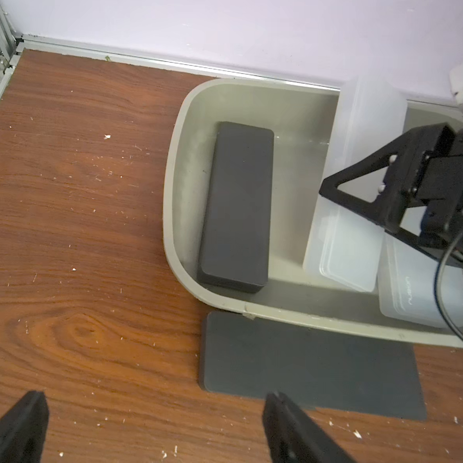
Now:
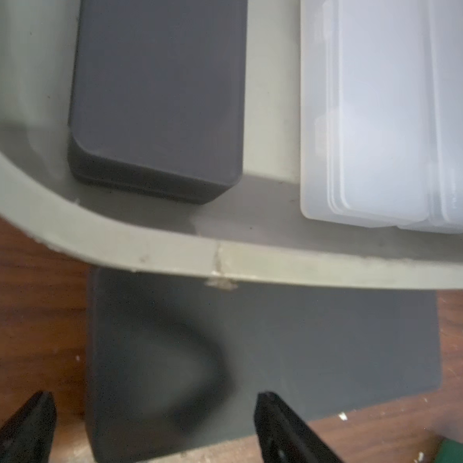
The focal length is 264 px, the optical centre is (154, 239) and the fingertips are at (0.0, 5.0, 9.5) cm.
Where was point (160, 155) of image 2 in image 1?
[232, 274]
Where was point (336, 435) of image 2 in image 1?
[352, 446]
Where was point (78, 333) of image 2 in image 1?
[197, 344]
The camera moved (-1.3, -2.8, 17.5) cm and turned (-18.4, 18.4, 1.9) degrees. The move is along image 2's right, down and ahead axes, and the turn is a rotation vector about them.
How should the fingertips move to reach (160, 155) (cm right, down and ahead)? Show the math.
Match in image 1: (232, 274)
Lens distortion: small, but non-square pixels can throw off triangulation
Estimated depth ≈ 9.7 cm
Right of the camera ≈ 0.2 cm
Down from the camera ≈ -2.9 cm
From the fingertips = (right, down, depth) − fingertips = (0.2, -2.9, 9.7) − (0.0, 5.0, 9.5) = (0.2, -7.9, 0.2) cm
Between the fingers? no
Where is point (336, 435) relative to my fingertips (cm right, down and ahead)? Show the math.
Match in image 1: (352, 446)
Lens distortion: small
Without the rotation = (352, 446) rotated by (18.4, -18.4, -1.9) degrees = (227, 311)
Disparity in y = 311 − 435 = -124 px
Pixels from centre = 311 − 239 = 72 px
Depth = (focal length × move down − pixels from centre × move ahead) ÷ disparity = (264 × (-2.8) − 72 × 17.5) ÷ (-124) = (-739.2 − 1260) ÷ (-124) = -1999.2 ÷ (-124) = 16.1 cm
Right of the camera ≈ 11.2 cm
Down from the camera ≈ 11.2 cm
From the fingertips = (right, down, depth) − fingertips = (11.2, 11.2, 16.1) − (0.0, 5.0, 9.5) = (11.2, 6.2, 6.6) cm
Between the fingers? no
